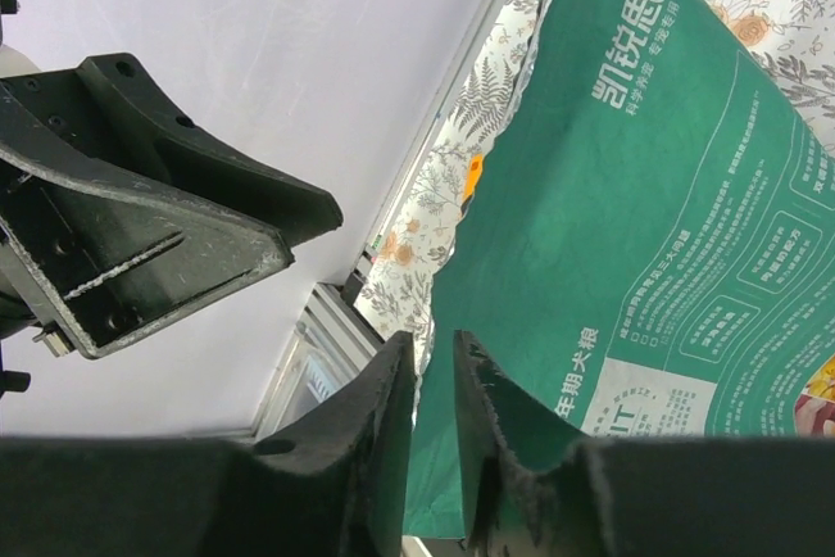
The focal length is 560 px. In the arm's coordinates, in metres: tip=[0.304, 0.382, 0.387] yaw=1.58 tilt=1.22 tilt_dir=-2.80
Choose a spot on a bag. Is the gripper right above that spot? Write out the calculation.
Bag: at (677, 280)
Going straight down, the gripper lands at: (585, 355)
Gap right in the picture ≈ 0.028 m
Gap up in the picture ≈ 0.028 m
Picture right, in the arm's axes = (cos(yaw), sin(yaw)) = (cos(1.58), sin(1.58)) = (-0.009, 1.000)
Picture up, in the arm's axes = (-sin(yaw), cos(yaw)) = (-1.000, -0.009)
Move = gap right × picture right + gap up × picture up = 0.028 × (-0.009, 1.000) + 0.028 × (-1.000, -0.009) = (-0.028, 0.028) m
Target = tip + move = (0.304, 0.382) + (-0.028, 0.028) = (0.276, 0.410) m
Distance to move = √((-0.028)² + 0.028²) = 0.040 m
Lined up (within 0.02 m)? 0.040 ≥ 0.02, so no
